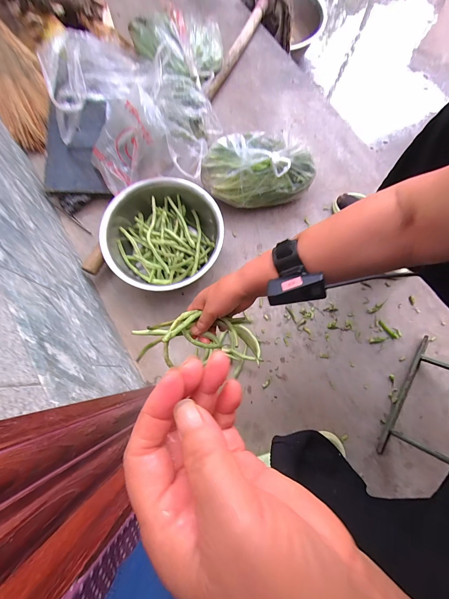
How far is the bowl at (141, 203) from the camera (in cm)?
65.4
